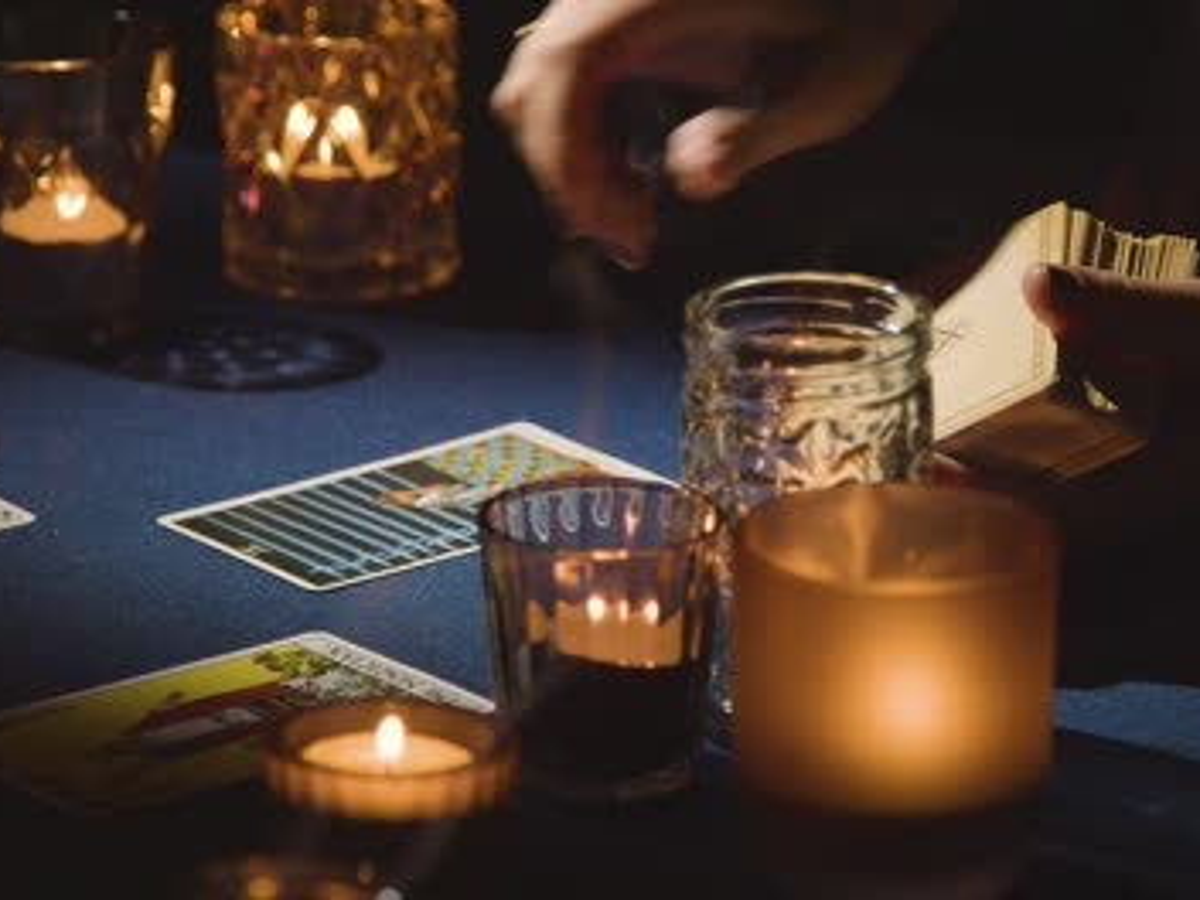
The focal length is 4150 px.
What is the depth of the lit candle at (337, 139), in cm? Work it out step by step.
Opposite edges: (262, 162), (396, 165)
Physical size ≈ 4.9 cm
Apparent size = √((396 - 262)² + (165 - 162)²) = 134 px
Distance = focal length · physical size / apparent size = 4150 · 4.9 / 134 = 151.8 cm
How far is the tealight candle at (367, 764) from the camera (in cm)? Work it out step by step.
Opposite edges: (262, 759), (516, 759)
Physical size ≈ 6.3 cm
Apparent size = 516 - 262 = 254 px
Distance = focal length · physical size / apparent size = 4150 · 6.3 / 254 = 102.9 cm
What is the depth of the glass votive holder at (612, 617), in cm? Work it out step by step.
Opposite edges: (598, 475), (598, 800)
Physical size ≈ 8.6 cm
Apparent size = 800 - 475 = 325 px
Distance = focal length · physical size / apparent size = 4150 · 8.6 / 325 = 109.8 cm
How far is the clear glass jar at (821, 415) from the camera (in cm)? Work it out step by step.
Opposite edges: (730, 280), (730, 526)
Physical size ≈ 6.8 cm
Apparent size = 526 - 280 = 246 px
Distance = focal length · physical size / apparent size = 4150 · 6.8 / 246 = 114.7 cm
